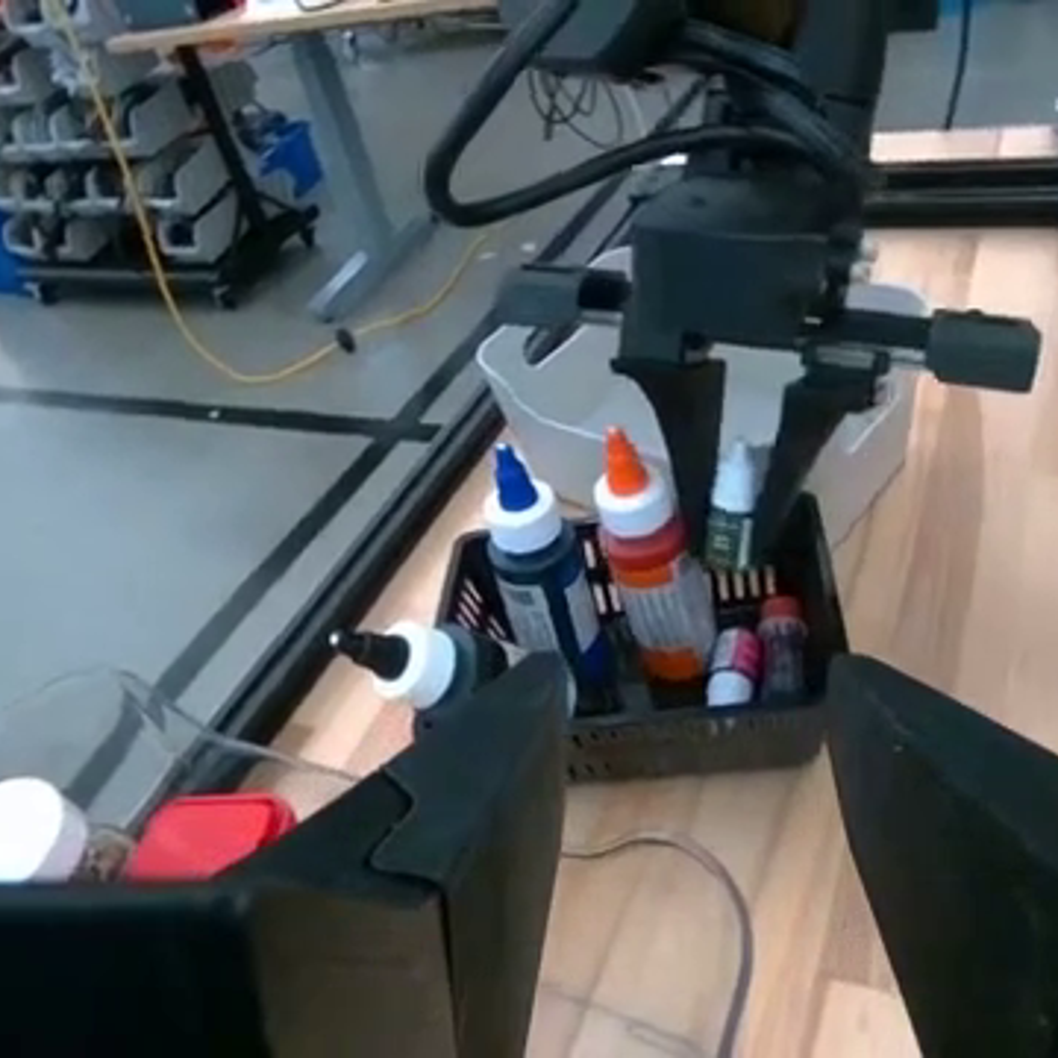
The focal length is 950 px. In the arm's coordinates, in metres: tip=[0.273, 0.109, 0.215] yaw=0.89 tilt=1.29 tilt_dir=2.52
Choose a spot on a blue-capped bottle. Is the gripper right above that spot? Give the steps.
Blue-capped bottle: pixel (545, 592)
Where the gripper would land: below the image
Error right in the image ≈ -0.065 m
Error up in the image ≈ 0.200 m
Image right, in the arm's axes = (cos(yaw), sin(yaw)) = (cos(0.89), sin(0.89)) = (0.629, 0.777)
Image up, in the arm's axes = (-sin(yaw), cos(yaw)) = (-0.777, 0.629)
Move = error right × image right + error up × image up = -0.065 × (0.629, 0.777) + 0.200 × (-0.777, 0.629) = (-0.196, 0.075) m
Target = tip + move = (0.273, 0.109) + (-0.196, 0.075) = (0.077, 0.184) m
Distance to move = √((-0.196)² + 0.075²) = 0.210 m
Lined up (within 0.02 m)? 0.210 ≥ 0.02, so no
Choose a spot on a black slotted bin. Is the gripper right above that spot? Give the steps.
Black slotted bin: pixel (650, 733)
Where the gripper would land: below the image
Error right in the image ≈ -0.031 m
Error up in the image ≈ 0.156 m
Image right, in the arm's axes = (cos(yaw), sin(yaw)) = (cos(0.89), sin(0.89)) = (0.629, 0.777)
Image up, in the arm's axes = (-sin(yaw), cos(yaw)) = (-0.777, 0.629)
Move = error right × image right + error up × image up = -0.031 × (0.629, 0.777) + 0.156 × (-0.777, 0.629) = (-0.141, 0.074) m
Target = tip + move = (0.273, 0.109) + (-0.141, 0.074) = (0.132, 0.183) m
Distance to move = √((-0.141)² + 0.074²) = 0.159 m
Lined up (within 0.02 m)? 0.159 ≥ 0.02, so no
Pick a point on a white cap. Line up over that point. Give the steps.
White cap: pixel (10, 836)
Where the gripper would land: below the image
Error right in the image ≈ -0.199 m
Error up in the image ≈ 0.080 m
Image right, in the arm's axes = (cos(yaw), sin(yaw)) = (cos(0.89), sin(0.89)) = (0.629, 0.777)
Image up, in the arm's axes = (-sin(yaw), cos(yaw)) = (-0.777, 0.629)
Move = error right × image right + error up × image up = -0.199 × (0.629, 0.777) + 0.080 × (-0.777, 0.629) = (-0.187, -0.104) m
Target = tip + move = (0.273, 0.109) + (-0.187, -0.104) = (0.086, 0.005) m
Distance to move = √((-0.187)² + (-0.104)²) = 0.214 m
Lined up before the move (within 0.02 m)? 0.214 ≥ 0.02, so no
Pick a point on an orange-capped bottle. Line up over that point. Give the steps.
Orange-capped bottle: pixel (662, 583)
Where the gripper would land: below the image
Error right in the image ≈ -0.021 m
Error up in the image ≈ 0.201 m
Image right, in the arm's axes = (cos(yaw), sin(yaw)) = (cos(0.89), sin(0.89)) = (0.629, 0.777)
Image up, in the arm's axes = (-sin(yaw), cos(yaw)) = (-0.777, 0.629)
Move = error right × image right + error up × image up = -0.021 × (0.629, 0.777) + 0.201 × (-0.777, 0.629) = (-0.169, 0.110) m
Target = tip + move = (0.273, 0.109) + (-0.169, 0.110) = (0.104, 0.219) m
Distance to move = √((-0.169)² + 0.110²) = 0.202 m
Lined up before the move (within 0.02 m)? 0.202 ≥ 0.02, so no
